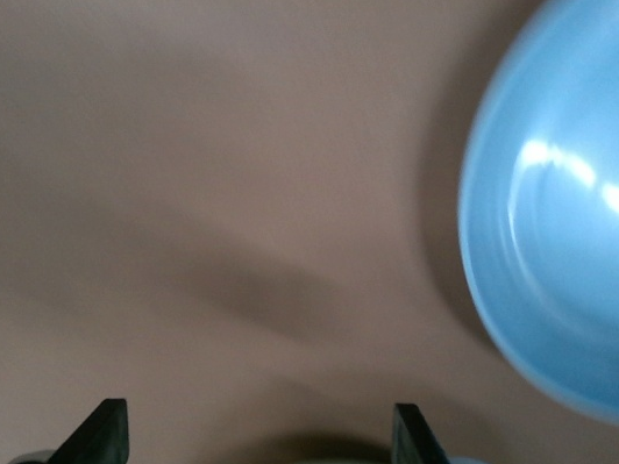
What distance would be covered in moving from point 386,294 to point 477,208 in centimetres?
5.7

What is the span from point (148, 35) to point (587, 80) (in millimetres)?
174

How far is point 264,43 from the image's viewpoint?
0.611 feet

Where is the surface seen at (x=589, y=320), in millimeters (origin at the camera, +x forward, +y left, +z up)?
(197, -121, -38)

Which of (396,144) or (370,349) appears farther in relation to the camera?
(370,349)

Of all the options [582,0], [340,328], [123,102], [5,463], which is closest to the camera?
[582,0]

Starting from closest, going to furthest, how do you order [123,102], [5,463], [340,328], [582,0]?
[582,0], [123,102], [340,328], [5,463]

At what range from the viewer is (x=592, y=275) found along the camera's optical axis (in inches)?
7.68

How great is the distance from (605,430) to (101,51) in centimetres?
29.4

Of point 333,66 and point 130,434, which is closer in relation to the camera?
point 333,66

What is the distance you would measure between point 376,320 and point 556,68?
0.126m

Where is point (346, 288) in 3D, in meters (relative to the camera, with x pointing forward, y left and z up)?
(0.210, -0.017, -0.027)

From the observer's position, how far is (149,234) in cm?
20.7

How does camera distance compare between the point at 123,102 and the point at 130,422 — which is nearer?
the point at 123,102

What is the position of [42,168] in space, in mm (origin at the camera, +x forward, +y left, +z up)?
(201, 122, 29)

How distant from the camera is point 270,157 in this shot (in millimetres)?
197

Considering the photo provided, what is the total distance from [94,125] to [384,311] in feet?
0.510

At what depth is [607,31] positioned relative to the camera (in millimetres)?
174

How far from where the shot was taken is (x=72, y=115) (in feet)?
0.640

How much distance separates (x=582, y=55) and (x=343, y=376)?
16.8cm

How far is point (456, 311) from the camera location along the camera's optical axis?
0.211 metres

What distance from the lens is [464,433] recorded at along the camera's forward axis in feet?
0.742

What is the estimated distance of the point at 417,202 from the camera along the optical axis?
0.200 metres
